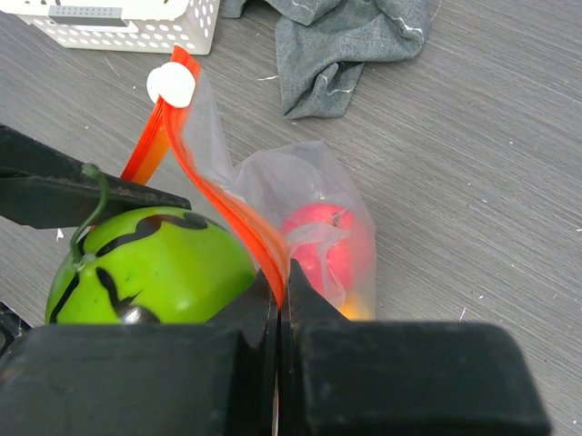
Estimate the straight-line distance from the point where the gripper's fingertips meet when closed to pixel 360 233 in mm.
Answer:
204

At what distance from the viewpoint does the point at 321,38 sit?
1.203 ft

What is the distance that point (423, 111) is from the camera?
35.9cm

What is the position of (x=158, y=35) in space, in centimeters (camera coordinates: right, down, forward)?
(-13.2, -19.3, 36.7)

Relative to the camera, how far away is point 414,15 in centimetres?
32.5

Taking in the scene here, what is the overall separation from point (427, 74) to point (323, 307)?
0.350 m

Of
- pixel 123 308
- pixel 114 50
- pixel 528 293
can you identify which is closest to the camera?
pixel 123 308

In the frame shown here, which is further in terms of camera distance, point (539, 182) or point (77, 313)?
point (539, 182)

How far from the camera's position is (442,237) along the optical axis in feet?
1.113

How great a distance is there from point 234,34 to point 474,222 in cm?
32.7

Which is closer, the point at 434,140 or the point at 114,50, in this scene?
the point at 434,140

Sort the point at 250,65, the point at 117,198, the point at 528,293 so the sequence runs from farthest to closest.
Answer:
the point at 250,65 → the point at 528,293 → the point at 117,198

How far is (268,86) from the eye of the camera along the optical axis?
1.270 ft

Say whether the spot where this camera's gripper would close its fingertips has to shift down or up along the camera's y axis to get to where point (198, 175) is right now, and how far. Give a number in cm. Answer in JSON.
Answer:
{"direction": "up", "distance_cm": 3.3}

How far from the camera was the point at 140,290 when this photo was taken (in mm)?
113

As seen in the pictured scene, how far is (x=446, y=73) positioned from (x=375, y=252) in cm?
19.7

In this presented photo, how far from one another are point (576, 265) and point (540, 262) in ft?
0.096

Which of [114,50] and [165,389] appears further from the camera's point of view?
[114,50]

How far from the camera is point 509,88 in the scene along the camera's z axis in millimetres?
350

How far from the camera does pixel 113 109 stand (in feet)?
1.349

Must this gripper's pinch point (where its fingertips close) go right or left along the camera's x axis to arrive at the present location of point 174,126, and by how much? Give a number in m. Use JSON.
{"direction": "left", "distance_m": 0.038}

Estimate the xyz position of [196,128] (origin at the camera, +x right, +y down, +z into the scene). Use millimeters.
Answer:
(-36, -37, 142)

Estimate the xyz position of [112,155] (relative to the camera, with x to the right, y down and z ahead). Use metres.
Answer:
(-0.197, -0.075, 0.402)

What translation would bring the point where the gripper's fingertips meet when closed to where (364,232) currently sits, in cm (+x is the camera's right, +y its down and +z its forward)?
(7.7, -0.7, 19.3)

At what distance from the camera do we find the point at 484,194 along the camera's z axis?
0.339 metres

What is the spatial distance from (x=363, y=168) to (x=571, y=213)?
7.65 inches

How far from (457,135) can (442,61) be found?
8.1cm
